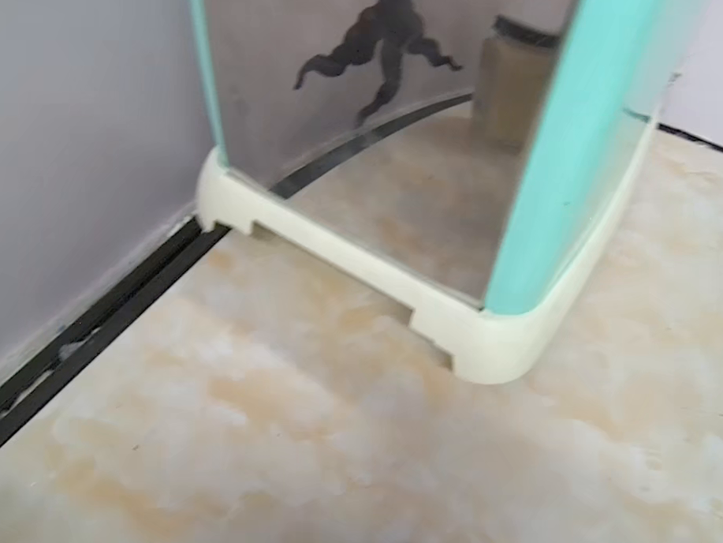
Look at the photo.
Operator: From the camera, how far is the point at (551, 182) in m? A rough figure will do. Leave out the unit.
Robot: 0.16
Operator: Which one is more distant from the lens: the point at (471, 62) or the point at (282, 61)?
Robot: point at (282, 61)
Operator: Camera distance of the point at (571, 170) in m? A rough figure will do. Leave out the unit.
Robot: 0.16
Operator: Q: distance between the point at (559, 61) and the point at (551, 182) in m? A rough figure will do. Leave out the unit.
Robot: 0.03
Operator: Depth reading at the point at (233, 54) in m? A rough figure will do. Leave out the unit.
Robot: 0.21
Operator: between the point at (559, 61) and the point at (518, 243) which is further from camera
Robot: point at (518, 243)
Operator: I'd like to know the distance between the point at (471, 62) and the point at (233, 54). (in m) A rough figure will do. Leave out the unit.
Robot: 0.09
